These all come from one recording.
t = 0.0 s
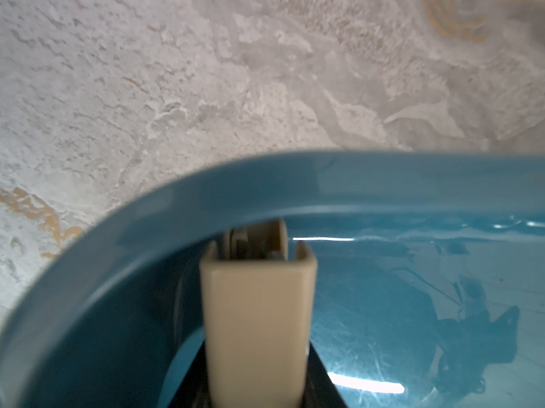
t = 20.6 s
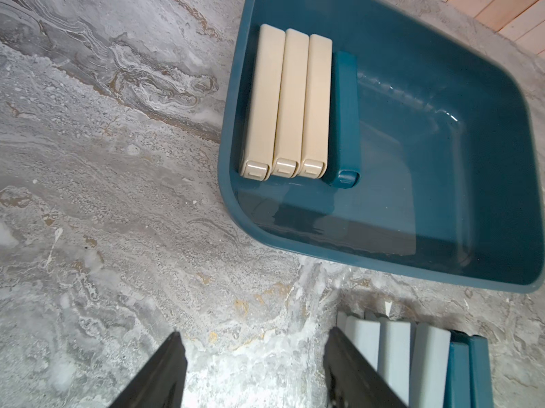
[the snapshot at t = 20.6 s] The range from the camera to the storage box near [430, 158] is 315mm.
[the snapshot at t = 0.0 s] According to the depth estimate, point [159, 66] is 86mm from the camera.
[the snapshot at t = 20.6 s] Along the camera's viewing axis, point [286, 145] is 214mm out.
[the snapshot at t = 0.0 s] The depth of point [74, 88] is 84mm.
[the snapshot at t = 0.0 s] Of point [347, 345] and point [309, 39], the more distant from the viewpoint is point [347, 345].
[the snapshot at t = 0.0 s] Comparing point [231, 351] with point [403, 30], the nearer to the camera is point [231, 351].
